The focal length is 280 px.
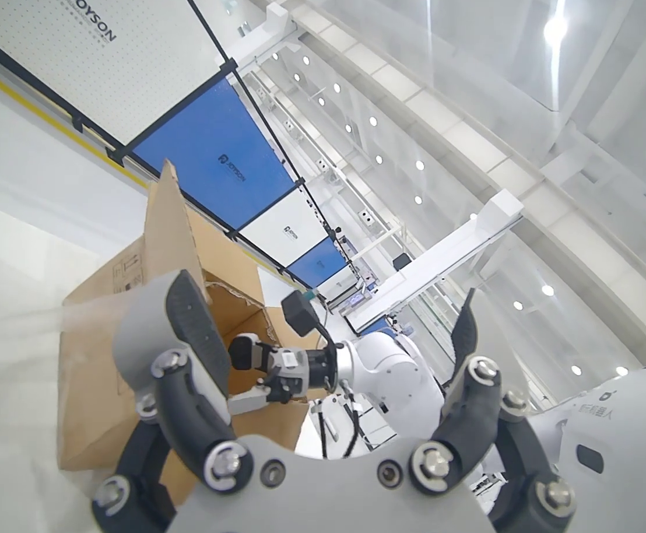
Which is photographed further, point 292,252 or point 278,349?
point 292,252

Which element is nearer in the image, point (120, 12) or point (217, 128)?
point (120, 12)

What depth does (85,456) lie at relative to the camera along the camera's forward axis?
265 mm

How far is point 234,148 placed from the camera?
2605 mm

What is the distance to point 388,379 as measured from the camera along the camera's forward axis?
383mm

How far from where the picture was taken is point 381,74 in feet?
18.950

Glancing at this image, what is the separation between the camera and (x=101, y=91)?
1.821 m

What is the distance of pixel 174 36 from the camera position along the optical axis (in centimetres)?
178.7

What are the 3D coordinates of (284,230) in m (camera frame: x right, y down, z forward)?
(-0.516, -0.500, 3.857)

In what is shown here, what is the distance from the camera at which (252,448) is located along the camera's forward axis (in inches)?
2.36

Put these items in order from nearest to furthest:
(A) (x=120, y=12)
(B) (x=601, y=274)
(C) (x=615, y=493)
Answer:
(C) (x=615, y=493) → (A) (x=120, y=12) → (B) (x=601, y=274)

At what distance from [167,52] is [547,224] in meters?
5.585

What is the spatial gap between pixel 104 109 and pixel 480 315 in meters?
2.631

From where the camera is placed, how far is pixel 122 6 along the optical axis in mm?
1556

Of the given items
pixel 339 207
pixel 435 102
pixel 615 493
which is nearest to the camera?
pixel 615 493

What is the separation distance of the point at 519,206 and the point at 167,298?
19.202ft

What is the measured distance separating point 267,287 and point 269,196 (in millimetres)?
1138

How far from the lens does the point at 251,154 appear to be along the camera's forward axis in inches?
107.81

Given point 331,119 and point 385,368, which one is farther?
point 331,119

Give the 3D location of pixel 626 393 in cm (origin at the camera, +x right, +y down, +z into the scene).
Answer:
(36.4, 15.2, 28.8)

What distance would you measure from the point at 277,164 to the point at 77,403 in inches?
116.95

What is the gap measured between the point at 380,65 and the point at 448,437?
285.74 inches

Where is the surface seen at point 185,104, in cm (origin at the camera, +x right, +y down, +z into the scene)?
(-104.8, -122.9, 213.0)
